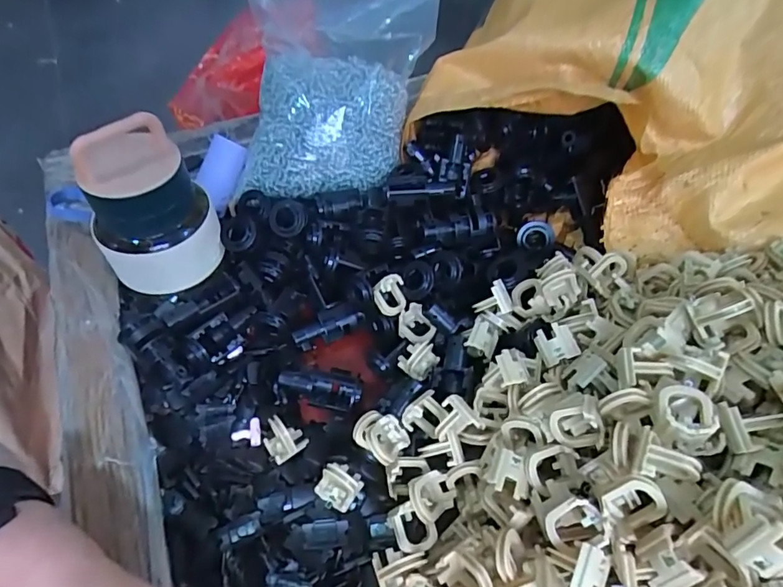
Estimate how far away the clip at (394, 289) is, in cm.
32.7
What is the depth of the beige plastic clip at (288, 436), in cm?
28.6
